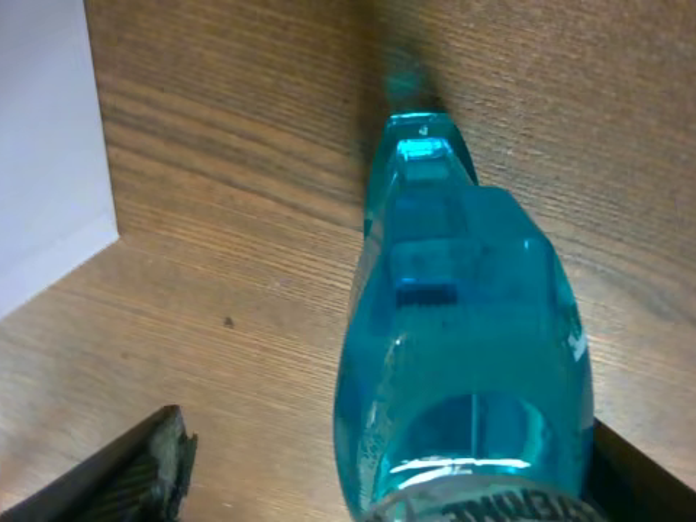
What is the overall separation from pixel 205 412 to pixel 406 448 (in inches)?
8.08

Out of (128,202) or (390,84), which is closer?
(390,84)

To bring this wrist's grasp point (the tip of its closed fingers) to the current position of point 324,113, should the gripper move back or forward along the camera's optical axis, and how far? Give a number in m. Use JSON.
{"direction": "forward", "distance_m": 0.082}

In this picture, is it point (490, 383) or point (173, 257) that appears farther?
point (173, 257)

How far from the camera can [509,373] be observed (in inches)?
2.46

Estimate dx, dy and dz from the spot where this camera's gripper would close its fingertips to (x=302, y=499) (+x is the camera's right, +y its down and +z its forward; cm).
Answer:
(-2.5, 10.0, 17.0)

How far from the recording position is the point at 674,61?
15.9 centimetres

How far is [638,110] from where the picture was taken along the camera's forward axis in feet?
0.546

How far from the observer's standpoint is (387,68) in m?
0.168

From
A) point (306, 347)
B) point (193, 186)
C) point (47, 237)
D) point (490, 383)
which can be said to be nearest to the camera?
point (490, 383)

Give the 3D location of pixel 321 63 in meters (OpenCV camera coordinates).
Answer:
(-0.010, -0.072, 0.170)

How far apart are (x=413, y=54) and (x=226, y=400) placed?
0.183 m

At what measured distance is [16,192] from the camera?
0.480 feet

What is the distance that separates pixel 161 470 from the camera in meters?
0.084

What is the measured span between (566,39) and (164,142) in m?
0.153

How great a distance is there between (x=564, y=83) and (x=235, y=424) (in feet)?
0.709

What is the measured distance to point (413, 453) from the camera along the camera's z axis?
2.52 inches

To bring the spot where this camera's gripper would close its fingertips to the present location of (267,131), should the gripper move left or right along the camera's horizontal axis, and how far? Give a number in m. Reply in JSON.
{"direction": "left", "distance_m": 0.030}

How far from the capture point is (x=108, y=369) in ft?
0.783

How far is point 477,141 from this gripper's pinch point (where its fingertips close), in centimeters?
12.3

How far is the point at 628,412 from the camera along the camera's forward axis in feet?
0.719

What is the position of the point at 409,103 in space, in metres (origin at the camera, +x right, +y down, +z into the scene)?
(0.023, -0.058, 0.173)

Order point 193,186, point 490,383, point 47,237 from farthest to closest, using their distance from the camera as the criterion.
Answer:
1. point 193,186
2. point 47,237
3. point 490,383

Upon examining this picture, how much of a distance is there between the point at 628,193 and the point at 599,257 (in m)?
0.027

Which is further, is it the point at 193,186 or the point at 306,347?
the point at 306,347

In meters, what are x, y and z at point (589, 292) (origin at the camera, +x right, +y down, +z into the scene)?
(0.101, 0.013, 0.197)

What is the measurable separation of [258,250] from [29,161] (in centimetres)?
8.8
